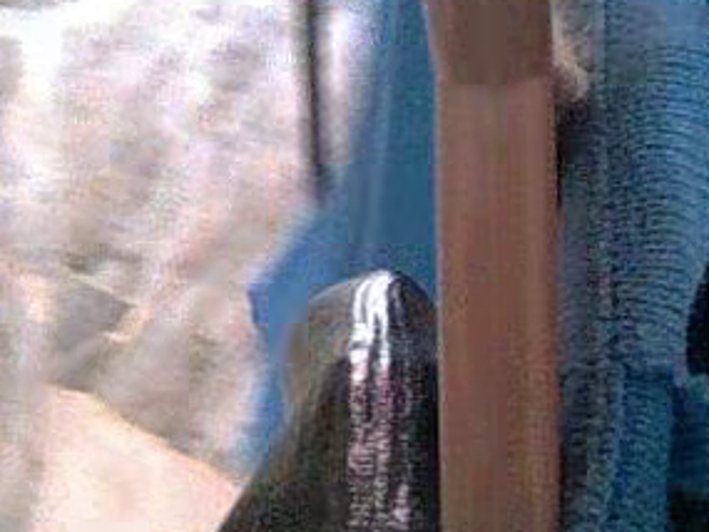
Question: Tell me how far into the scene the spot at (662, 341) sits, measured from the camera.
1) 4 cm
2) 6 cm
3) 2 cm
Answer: 2

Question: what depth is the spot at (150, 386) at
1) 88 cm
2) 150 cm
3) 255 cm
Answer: 1

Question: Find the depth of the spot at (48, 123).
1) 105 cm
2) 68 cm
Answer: 1

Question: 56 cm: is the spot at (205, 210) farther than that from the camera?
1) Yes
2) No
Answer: 1

